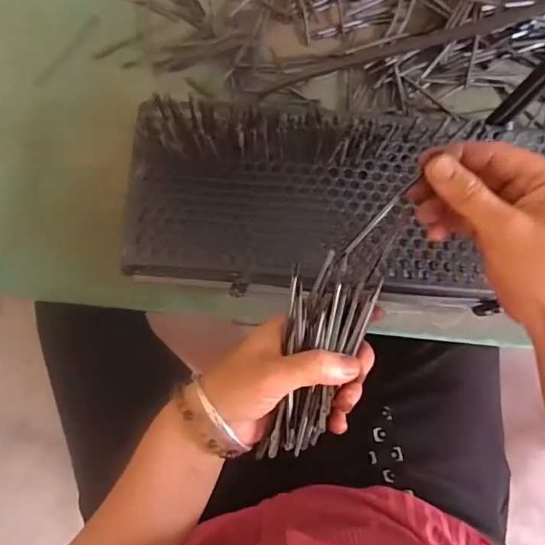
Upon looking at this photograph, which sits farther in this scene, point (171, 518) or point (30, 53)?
point (30, 53)

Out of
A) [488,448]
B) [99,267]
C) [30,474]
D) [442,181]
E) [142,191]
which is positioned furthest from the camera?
[30,474]

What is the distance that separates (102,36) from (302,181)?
27.5 centimetres

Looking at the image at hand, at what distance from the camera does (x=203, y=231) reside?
0.384 metres

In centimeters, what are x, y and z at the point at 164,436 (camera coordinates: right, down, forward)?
(-7.0, 10.6, 31.3)

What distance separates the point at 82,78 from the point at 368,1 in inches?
12.20

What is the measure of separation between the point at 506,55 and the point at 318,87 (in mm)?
200

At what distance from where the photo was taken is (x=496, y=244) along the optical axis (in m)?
0.280

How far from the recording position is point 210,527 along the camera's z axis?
417mm

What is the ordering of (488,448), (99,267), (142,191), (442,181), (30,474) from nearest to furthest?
(442,181) → (142,191) → (99,267) → (488,448) → (30,474)

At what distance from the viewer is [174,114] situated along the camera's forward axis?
375 millimetres

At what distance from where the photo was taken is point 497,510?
48.0cm

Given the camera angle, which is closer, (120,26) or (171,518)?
(171,518)

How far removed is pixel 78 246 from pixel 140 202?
0.104m

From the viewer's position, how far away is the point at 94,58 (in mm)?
483

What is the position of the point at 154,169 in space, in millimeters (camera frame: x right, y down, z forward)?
(-94, -82, 386)

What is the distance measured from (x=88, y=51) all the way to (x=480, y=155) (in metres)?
0.395

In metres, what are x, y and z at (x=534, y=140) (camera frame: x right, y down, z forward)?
(0.271, -0.137, 0.511)

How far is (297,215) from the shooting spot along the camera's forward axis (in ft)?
1.275

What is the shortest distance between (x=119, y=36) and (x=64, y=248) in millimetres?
226

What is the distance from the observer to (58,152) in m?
0.462

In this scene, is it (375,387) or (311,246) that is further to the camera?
(375,387)

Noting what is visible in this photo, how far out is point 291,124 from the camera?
0.385 metres
